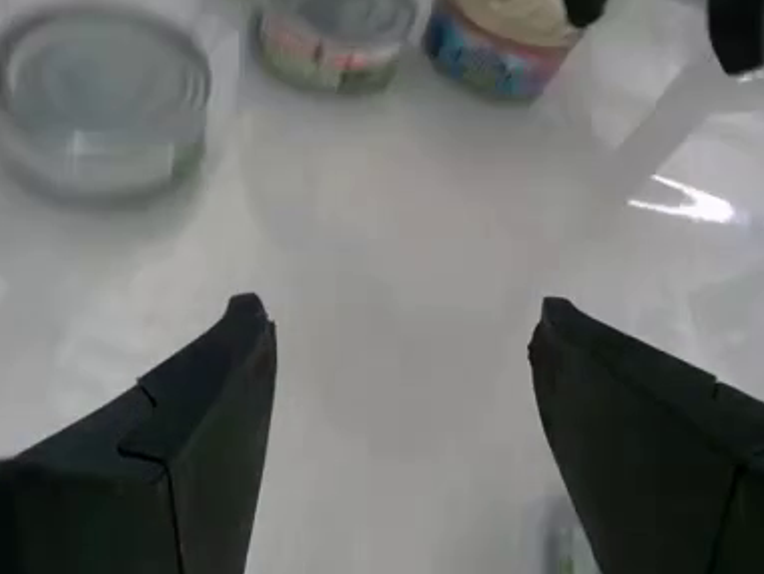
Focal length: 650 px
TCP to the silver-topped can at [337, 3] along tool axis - 0.245m.
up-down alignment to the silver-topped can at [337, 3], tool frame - Up: 0.047m.
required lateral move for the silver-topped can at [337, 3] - Left.
